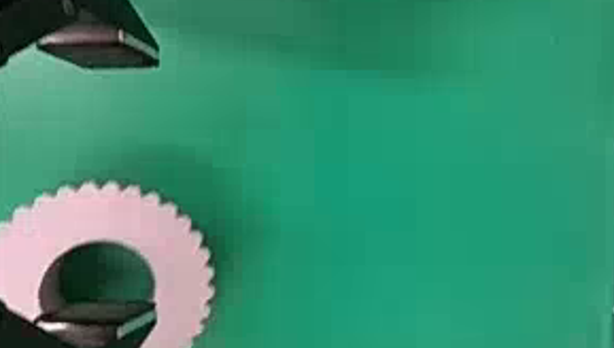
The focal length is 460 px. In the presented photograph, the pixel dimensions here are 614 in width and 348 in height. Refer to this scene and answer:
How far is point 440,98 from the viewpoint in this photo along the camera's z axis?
35.5 centimetres

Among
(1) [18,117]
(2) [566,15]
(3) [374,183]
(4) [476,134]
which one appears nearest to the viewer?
(1) [18,117]

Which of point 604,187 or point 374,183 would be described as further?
point 604,187

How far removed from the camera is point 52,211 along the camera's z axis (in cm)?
24.2

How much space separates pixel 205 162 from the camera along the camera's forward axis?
301mm

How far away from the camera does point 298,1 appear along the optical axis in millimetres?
324

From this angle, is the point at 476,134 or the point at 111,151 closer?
the point at 111,151

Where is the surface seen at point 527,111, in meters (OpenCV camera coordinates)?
(0.192, -0.055, 0.381)

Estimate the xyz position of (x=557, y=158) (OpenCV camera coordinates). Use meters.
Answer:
(0.225, -0.015, 0.389)

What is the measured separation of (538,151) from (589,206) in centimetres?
8.0

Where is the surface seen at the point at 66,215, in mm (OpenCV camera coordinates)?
(-120, 21, 244)

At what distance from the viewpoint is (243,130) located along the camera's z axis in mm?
310

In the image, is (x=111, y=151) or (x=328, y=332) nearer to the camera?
(x=111, y=151)

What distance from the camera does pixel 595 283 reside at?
398 mm

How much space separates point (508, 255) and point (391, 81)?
17.7 cm

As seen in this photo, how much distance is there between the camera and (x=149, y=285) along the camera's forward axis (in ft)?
0.94

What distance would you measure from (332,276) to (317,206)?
2.00 inches

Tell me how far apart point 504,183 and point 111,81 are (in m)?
0.30

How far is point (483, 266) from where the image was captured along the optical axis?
361 millimetres

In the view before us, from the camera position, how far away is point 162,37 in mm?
298

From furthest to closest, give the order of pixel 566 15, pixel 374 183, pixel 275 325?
pixel 566 15 > pixel 374 183 > pixel 275 325

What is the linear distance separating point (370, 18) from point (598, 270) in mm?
311

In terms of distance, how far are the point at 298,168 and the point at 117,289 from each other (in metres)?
0.13
